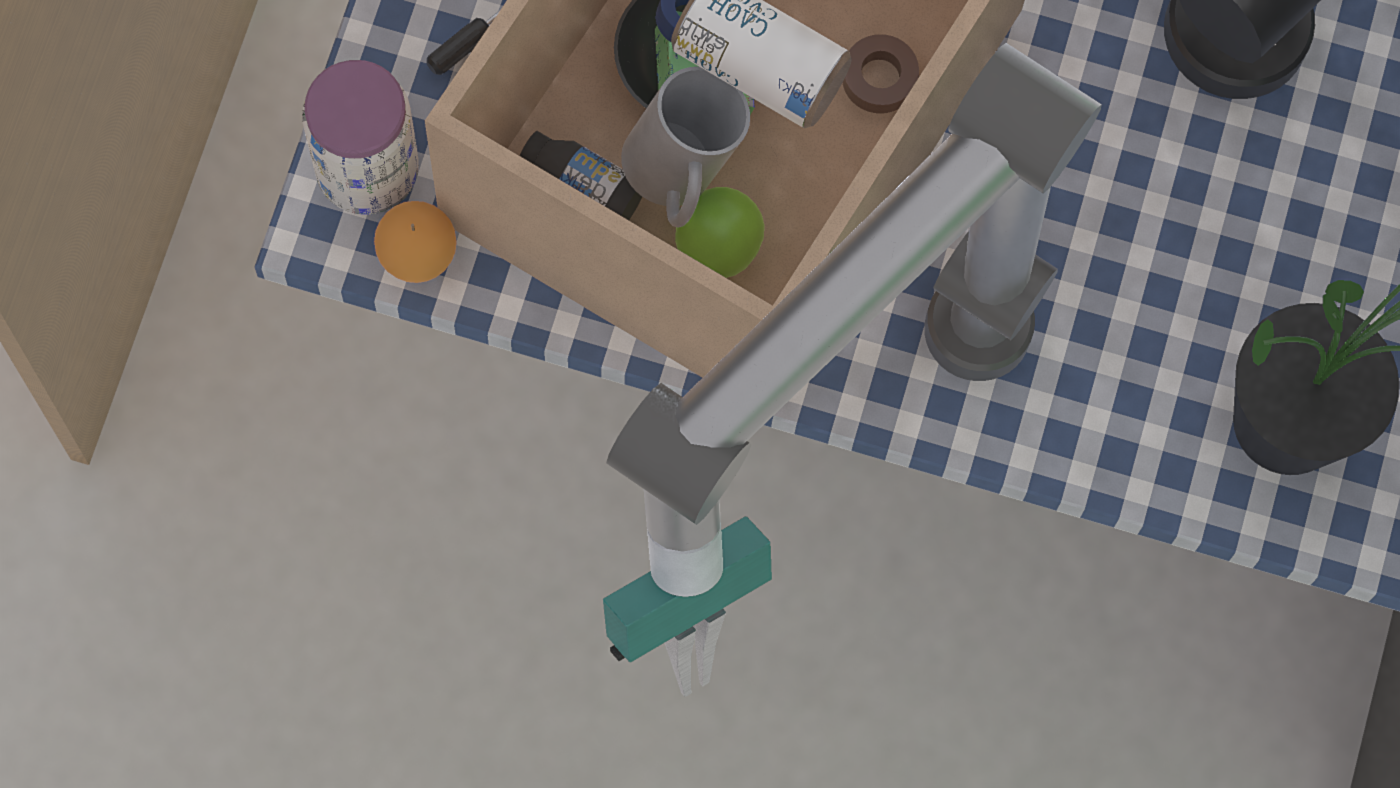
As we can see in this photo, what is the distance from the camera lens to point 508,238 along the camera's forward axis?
8.329 ft

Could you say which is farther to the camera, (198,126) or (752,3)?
(198,126)

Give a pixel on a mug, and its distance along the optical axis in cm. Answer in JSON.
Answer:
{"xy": [684, 140], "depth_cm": 256.1}

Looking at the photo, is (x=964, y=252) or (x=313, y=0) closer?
(x=964, y=252)

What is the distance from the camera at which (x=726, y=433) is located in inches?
81.86

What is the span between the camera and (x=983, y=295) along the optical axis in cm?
241.7

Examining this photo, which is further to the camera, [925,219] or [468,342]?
[468,342]

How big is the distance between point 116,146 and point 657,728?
31.46 inches

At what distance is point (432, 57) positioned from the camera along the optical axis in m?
2.624

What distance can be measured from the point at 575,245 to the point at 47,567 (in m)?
1.138

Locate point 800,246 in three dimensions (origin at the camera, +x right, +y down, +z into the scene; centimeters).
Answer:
(7.9, -11.6, 260.3)

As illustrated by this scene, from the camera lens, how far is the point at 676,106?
8.319 feet

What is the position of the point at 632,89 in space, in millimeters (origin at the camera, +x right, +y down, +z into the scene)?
(-53, -240, 2605)

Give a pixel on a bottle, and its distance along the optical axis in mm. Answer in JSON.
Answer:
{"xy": [583, 172], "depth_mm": 2568}

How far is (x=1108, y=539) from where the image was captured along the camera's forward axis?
343.0 cm

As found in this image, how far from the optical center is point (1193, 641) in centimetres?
340.2

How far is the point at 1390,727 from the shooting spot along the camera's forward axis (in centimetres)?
323.6

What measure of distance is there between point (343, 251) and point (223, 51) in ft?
3.112

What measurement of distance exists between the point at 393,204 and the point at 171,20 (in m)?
0.722
